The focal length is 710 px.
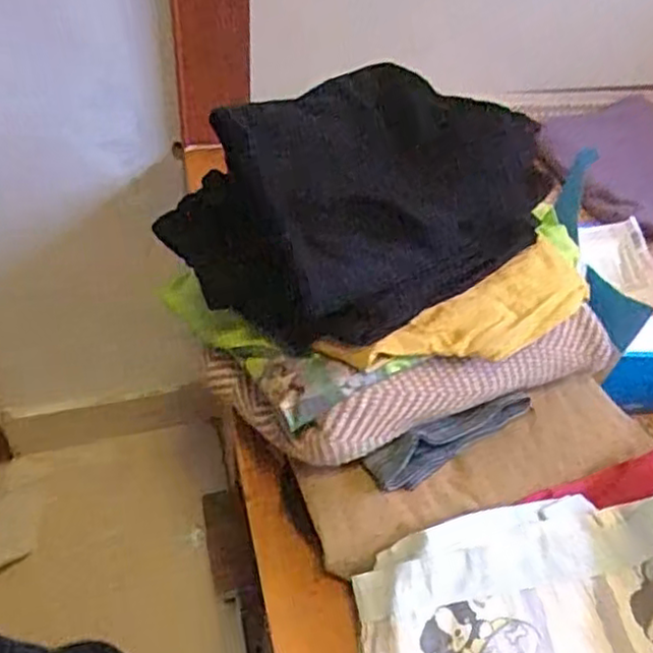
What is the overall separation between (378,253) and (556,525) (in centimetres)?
27.4

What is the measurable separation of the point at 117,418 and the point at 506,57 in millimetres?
982

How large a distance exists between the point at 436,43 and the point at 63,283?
754mm

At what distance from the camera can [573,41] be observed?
110.3 centimetres

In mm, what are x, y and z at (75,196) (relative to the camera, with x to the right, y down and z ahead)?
(-381, -198, 1085)

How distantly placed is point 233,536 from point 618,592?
0.808 meters

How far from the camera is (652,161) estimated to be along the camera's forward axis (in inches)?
38.58

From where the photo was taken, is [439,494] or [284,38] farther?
[284,38]

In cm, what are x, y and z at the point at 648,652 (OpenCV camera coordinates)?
(23.7, 24.0, 52.2)

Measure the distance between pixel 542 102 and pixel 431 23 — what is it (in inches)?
9.34

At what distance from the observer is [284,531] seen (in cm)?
64.5

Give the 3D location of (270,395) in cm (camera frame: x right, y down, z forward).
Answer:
(-4.3, 5.2, 54.6)

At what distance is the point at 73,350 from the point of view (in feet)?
4.244

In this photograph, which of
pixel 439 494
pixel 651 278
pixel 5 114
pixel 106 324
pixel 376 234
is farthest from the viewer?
pixel 106 324

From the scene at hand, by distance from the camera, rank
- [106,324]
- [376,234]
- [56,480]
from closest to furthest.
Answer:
1. [376,234]
2. [106,324]
3. [56,480]

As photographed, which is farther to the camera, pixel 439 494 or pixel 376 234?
pixel 439 494

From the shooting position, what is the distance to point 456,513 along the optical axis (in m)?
0.590

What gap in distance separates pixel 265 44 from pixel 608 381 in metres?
0.806

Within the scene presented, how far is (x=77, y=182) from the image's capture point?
1.109 m

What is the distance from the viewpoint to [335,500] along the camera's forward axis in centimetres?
59.6

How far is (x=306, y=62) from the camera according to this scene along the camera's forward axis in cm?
127.4

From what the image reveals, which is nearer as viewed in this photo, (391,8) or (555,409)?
(555,409)

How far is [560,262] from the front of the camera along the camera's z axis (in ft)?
1.945
